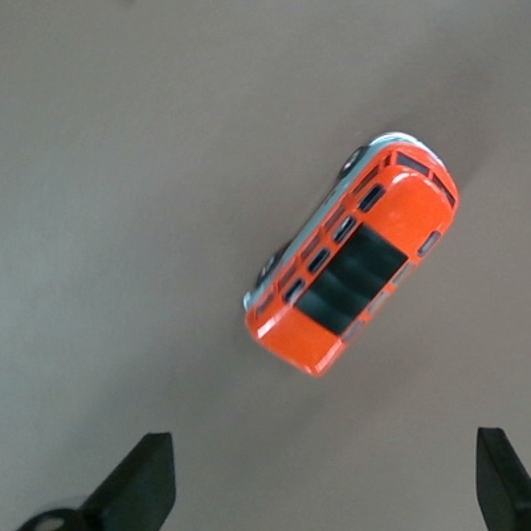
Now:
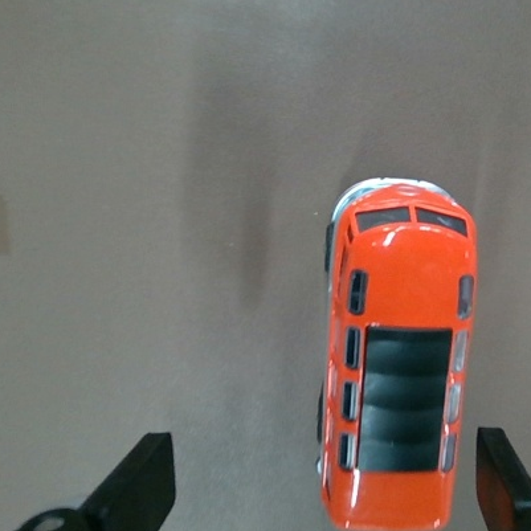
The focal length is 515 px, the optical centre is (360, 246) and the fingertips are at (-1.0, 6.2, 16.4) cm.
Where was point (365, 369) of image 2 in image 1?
[343, 247]
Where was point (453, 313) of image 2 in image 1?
[415, 248]
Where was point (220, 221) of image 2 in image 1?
[290, 93]
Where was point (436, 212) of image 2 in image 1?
[443, 184]
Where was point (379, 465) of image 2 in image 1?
[307, 310]
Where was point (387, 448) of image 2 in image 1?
[320, 303]
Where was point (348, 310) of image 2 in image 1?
[358, 205]
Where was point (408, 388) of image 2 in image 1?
[359, 275]
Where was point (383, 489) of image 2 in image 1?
[298, 326]
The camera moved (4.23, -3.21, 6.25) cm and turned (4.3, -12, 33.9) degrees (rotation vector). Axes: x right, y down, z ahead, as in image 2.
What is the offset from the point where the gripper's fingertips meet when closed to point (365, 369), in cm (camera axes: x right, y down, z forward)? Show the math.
In image 1: (343, 247)
Lens distortion: small
With the camera's turn undone = (343, 247) rotated by (-4.3, 12, -33.9) degrees = (461, 262)
Parallax in y = 262 − 369 = -107 px
Pixels from centre = 262 − 246 = 16 px
Depth = (focal length × move down − pixels from centre × move ahead) ÷ parallax = (515 × (-3.21) − 16 × 6.25) ÷ (-107) = (-1653.15 − 100) ÷ (-107) = -1753.15 ÷ (-107) = 16.4 cm
Right of the camera = (x − centre x) × depth ÷ focal length = (365 − 360) × 16.4 ÷ 515 = 0.2 cm
Down from the camera = (y − centre y) × depth ÷ focal length = (369 − 246) × 16.4 ÷ 515 = 3.9 cm
From the fingertips = (right, down, depth) − fingertips = (0.2, 3.9, 16.4) − (-1.0, 6.2, 16.4) = (1.2, -2.3, 0.0) cm
Between the fingers? no
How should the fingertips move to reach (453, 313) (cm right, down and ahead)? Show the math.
In image 1: (415, 248)
Lens distortion: small
With the camera's turn undone = (415, 248) rotated by (-4.3, 12, -33.9) degrees = (525, 221)
Parallax in y = 221 − 313 = -92 px
Pixels from centre = 221 − 246 = -25 px
Depth = (focal length × move down − pixels from centre × move ahead) ÷ parallax = (515 × (-3.21) − (-25) × 6.25) ÷ (-92) = (-1653.15 − (-156.25)) ÷ (-92) = -1496.9 ÷ (-92) = 16.3 cm
Right of the camera = (x − centre x) × depth ÷ focal length = (453 − 360) × 16.3 ÷ 515 = 2.9 cm
Down from the camera = (y − centre y) × depth ÷ focal length = (313 − 246) × 16.3 ÷ 515 = 2.1 cm
From the fingertips = (right, down, depth) − fingertips = (2.9, 2.1, 16.3) − (-1.0, 6.2, 16.4) = (3.9, -4.1, -0.1) cm
Between the fingers? no
